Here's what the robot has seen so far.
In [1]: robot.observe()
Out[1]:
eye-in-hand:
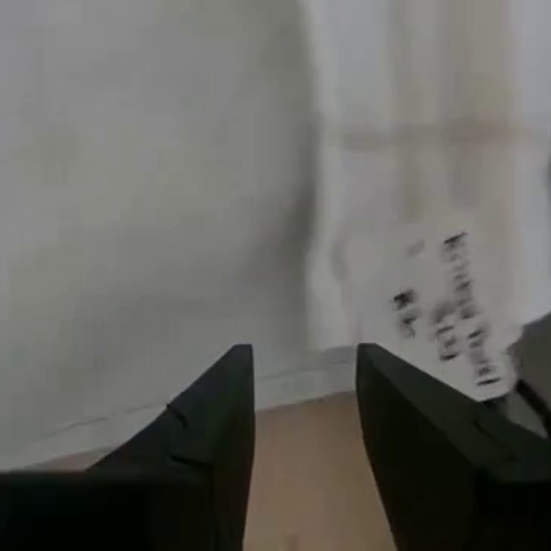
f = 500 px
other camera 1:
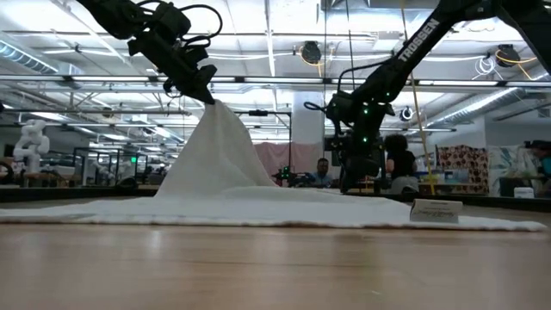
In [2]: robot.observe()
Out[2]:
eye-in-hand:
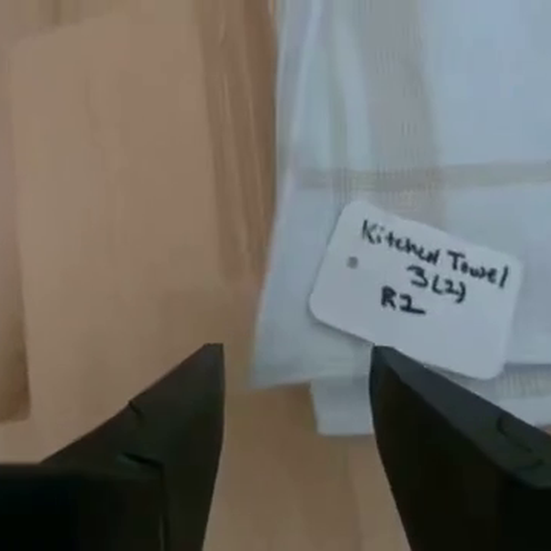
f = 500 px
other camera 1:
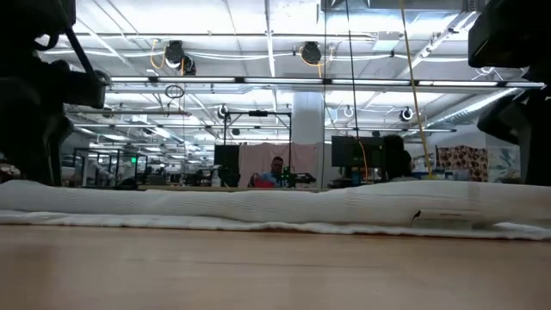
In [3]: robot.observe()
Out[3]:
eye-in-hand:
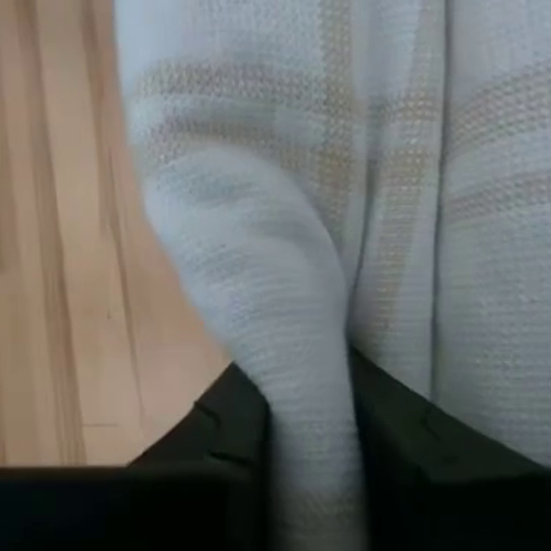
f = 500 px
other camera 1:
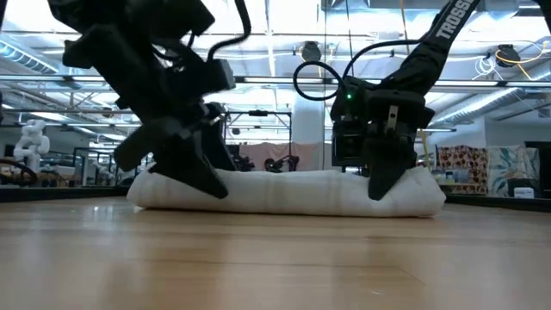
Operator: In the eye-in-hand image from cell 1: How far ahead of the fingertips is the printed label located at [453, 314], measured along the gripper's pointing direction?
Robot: 4.3 centimeters
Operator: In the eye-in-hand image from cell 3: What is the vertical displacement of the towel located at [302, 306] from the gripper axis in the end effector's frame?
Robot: 2.1 centimeters up
